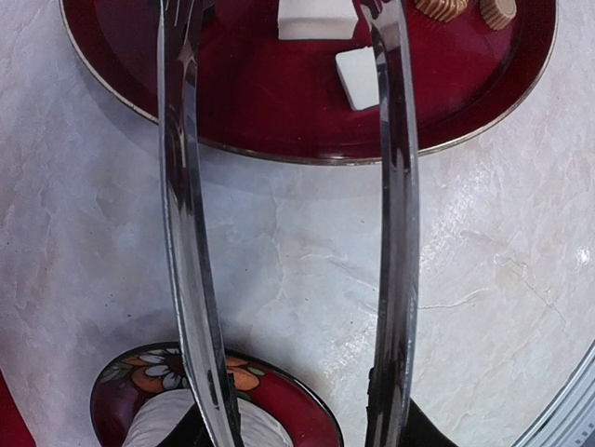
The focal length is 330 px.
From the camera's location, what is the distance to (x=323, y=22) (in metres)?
0.130

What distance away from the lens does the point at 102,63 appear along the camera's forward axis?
0.417 ft

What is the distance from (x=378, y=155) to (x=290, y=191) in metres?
0.047

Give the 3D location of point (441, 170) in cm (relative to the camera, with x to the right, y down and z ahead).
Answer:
(7.5, -2.8, 16.1)

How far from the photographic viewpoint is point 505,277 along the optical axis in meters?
0.171

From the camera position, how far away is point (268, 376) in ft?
0.512

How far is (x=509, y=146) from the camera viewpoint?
0.161 m

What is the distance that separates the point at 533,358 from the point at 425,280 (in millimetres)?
122

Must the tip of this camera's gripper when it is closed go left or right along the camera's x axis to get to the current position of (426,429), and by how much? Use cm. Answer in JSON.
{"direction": "right", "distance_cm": 2.7}

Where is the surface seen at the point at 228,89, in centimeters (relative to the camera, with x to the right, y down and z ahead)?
(-3.4, -6.5, 14.8)

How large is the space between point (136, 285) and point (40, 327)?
90 millimetres

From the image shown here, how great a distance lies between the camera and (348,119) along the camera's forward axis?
0.152 metres

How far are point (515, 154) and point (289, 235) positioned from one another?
0.140 meters

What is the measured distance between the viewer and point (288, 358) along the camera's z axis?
171 mm

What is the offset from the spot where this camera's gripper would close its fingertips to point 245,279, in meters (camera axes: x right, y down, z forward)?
(-0.028, -0.023, 0.070)

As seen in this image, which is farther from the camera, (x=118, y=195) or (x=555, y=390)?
(x=555, y=390)

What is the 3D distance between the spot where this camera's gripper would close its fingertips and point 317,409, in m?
0.077

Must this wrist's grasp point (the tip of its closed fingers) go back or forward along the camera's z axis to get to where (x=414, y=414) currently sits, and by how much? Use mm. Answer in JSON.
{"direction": "back", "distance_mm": 27}

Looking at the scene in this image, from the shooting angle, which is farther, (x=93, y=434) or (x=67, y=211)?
(x=93, y=434)

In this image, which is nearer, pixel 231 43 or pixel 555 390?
pixel 231 43

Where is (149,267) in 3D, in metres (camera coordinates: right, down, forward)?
(-0.079, 0.023, 0.161)

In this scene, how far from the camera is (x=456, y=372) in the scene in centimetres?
17.9

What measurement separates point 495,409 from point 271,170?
0.750ft

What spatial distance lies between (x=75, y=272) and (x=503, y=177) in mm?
254

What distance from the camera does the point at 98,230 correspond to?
157 mm
